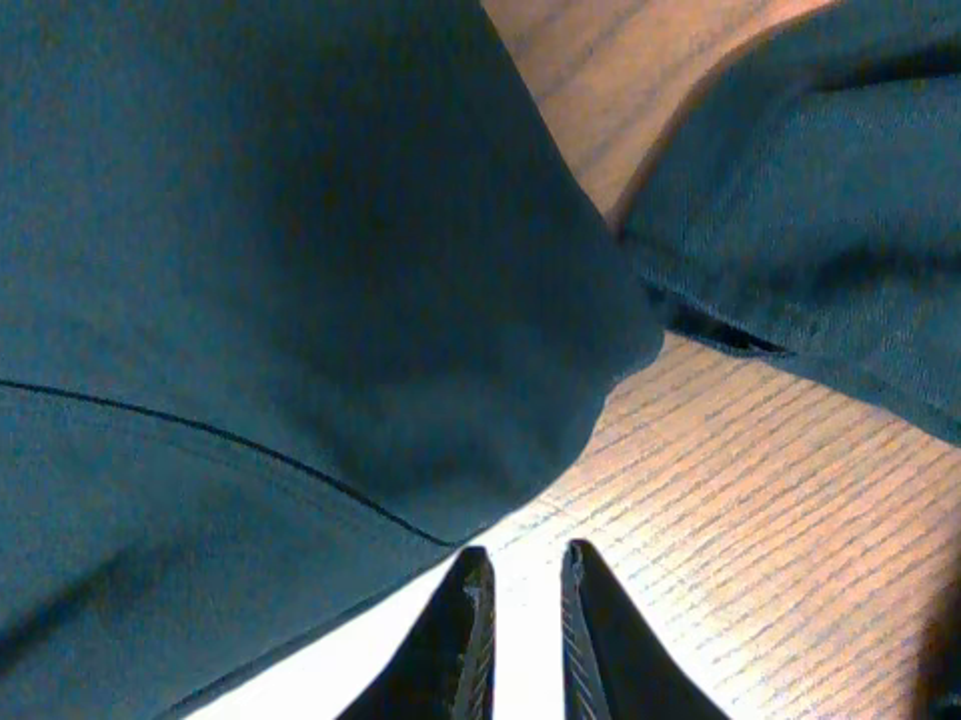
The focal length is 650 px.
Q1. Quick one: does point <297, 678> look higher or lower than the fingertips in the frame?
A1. Point <297, 678> is lower in the frame.

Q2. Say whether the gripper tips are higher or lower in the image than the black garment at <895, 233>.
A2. The gripper tips are lower in the image.

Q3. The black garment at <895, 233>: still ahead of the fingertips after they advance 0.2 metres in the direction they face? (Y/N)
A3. N

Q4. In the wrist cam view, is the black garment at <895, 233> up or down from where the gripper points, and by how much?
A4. Move 0.036 metres up.

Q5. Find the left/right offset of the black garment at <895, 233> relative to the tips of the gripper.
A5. 0.084 metres right, more or less.

